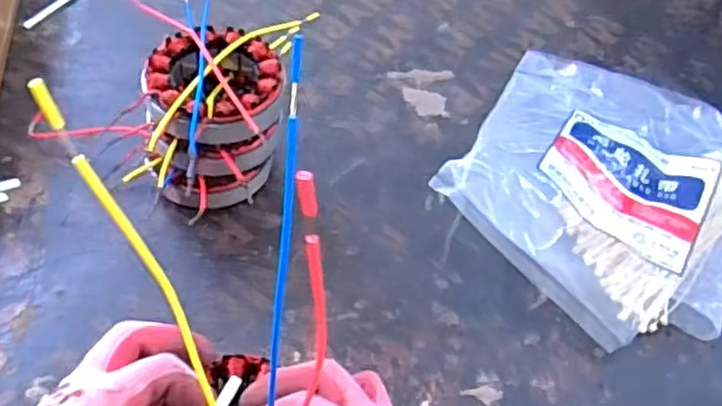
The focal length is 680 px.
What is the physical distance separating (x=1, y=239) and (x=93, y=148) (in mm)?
89

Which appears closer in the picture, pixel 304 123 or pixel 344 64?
pixel 304 123

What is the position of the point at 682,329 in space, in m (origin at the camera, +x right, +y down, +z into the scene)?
(0.208, 0.082, 0.445)

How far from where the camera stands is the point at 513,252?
16.56 inches

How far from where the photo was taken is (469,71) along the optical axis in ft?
1.925

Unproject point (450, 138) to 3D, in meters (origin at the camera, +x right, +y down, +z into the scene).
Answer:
(0.071, -0.051, 0.541)

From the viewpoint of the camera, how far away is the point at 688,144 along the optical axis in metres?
0.535

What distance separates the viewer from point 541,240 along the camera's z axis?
1.419ft

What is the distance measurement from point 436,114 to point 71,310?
0.310 m

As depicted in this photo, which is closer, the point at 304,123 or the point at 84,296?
the point at 84,296

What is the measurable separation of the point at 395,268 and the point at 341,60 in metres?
0.208

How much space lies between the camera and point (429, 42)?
607mm

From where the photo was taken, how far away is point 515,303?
450 mm

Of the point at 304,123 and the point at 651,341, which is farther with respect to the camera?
the point at 304,123

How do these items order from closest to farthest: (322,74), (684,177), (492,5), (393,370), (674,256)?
(393,370) → (674,256) → (684,177) → (322,74) → (492,5)

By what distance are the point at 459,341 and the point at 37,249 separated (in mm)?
283

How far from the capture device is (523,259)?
41.9 cm

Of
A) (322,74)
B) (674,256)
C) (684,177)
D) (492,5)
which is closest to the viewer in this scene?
(674,256)

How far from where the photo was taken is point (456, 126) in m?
0.549

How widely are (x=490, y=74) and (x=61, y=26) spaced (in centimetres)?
37.2

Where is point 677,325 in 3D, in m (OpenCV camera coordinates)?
(0.206, 0.080, 0.446)

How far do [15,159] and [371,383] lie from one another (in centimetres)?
31.1

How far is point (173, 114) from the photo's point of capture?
40.8cm
